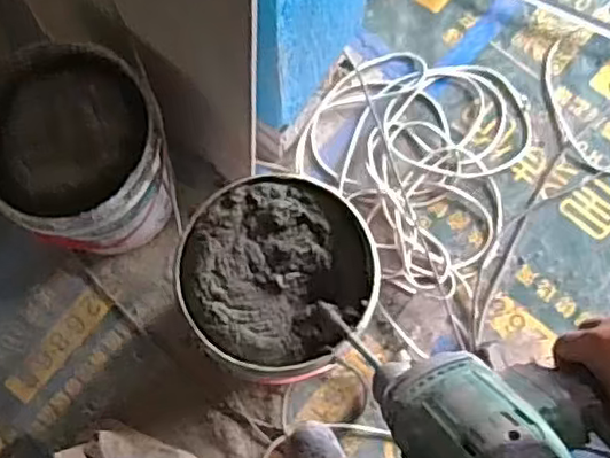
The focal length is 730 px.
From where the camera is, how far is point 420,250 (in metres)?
1.463

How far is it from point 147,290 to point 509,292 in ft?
2.313

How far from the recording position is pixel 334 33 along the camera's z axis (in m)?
1.263

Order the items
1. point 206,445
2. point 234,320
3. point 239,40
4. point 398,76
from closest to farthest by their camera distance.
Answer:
point 239,40
point 234,320
point 206,445
point 398,76

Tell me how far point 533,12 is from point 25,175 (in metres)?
1.030

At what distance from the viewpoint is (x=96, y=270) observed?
1.445 metres

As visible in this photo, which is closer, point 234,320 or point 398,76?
point 234,320

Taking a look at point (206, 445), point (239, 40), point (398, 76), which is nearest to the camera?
point (239, 40)

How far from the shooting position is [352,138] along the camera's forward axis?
1520 mm

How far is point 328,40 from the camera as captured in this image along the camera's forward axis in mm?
1257

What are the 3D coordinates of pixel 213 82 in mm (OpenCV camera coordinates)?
(-134, -204, 1066)

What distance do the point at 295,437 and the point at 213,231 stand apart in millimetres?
474

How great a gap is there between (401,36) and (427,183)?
30.4 centimetres

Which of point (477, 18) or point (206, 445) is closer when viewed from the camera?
point (206, 445)

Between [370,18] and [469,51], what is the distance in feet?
0.676

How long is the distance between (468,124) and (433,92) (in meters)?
0.093

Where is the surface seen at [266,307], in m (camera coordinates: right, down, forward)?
(-0.063, 0.124, 1.132)

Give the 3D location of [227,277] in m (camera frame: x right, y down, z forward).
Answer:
(-0.124, 0.077, 1.131)

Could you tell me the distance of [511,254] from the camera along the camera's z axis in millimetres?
1480

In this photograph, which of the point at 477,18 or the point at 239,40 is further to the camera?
the point at 477,18

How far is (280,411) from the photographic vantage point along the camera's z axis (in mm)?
1397

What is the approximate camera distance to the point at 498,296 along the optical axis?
146.0 cm

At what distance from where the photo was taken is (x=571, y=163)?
4.996 feet
